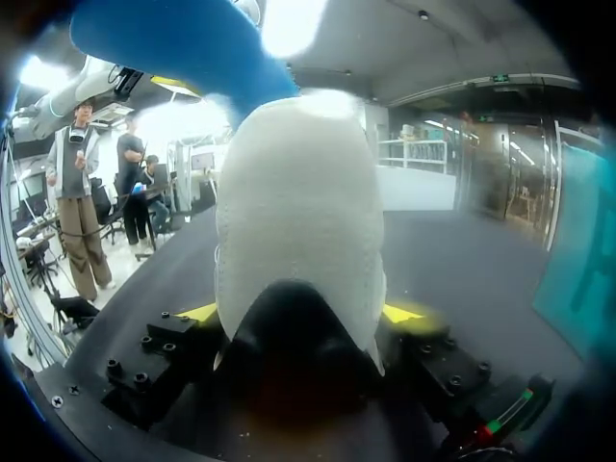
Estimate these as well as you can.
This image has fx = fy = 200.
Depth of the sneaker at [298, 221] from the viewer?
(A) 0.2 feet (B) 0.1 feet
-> (A)
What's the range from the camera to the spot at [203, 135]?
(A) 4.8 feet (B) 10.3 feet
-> (A)
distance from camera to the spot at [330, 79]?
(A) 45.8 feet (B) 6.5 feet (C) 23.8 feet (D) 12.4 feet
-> (D)
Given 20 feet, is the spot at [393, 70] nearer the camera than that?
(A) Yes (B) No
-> (A)
